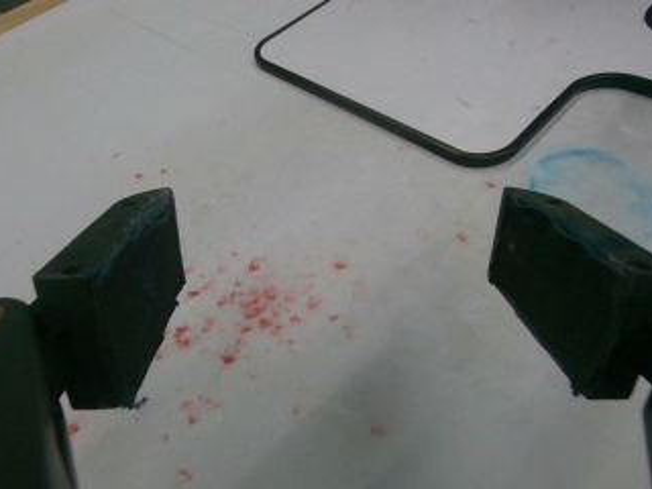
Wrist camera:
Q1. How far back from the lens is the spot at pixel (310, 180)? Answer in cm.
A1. 19.1

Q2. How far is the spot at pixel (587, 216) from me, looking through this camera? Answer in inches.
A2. 3.6

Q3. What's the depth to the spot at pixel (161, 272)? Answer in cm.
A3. 9.3

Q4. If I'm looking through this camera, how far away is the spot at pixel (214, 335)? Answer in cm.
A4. 15.2

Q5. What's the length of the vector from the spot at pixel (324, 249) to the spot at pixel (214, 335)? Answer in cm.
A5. 5.1

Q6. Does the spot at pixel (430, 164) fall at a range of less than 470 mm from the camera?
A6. Yes.

